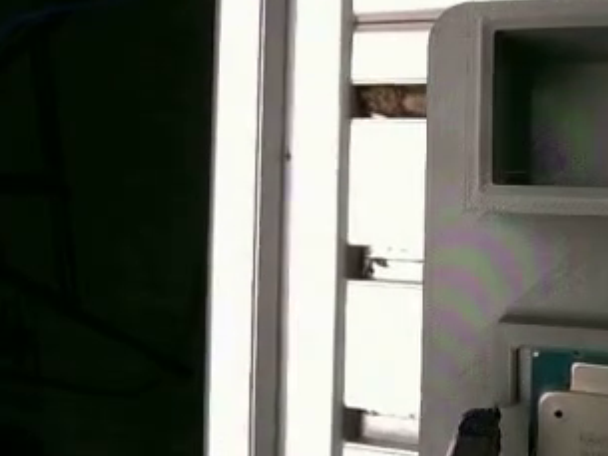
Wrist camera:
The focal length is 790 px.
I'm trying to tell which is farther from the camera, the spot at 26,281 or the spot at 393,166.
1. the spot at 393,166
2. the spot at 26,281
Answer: 2. the spot at 26,281
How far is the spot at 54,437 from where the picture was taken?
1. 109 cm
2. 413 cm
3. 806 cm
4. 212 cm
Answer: 1. 109 cm
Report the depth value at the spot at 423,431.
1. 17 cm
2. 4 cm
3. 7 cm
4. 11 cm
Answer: 1. 17 cm
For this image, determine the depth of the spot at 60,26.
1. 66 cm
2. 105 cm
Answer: 2. 105 cm
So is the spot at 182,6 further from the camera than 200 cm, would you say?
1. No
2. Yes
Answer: 1. No
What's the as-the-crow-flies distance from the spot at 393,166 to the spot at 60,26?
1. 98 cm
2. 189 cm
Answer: 1. 98 cm
